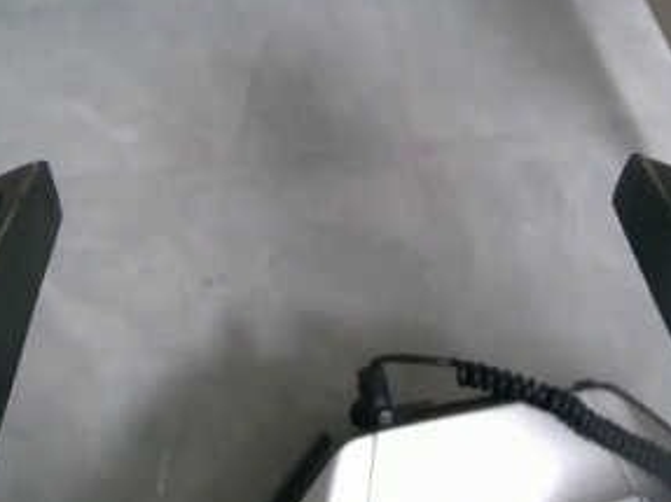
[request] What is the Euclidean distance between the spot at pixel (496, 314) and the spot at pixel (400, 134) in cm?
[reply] Close to 23.3 centimetres.
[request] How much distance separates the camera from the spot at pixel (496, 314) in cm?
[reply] Looks like 87.6 centimetres.
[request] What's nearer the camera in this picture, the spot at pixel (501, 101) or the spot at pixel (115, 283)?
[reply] The spot at pixel (115, 283) is closest.
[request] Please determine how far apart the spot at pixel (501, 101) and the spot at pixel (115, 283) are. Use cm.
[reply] About 50.4 centimetres.
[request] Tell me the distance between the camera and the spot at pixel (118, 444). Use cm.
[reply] The spot at pixel (118, 444) sits about 75.5 centimetres away.
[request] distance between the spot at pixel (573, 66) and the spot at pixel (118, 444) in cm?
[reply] ~70.0 centimetres
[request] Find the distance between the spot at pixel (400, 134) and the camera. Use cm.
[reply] Approximately 89.3 centimetres.
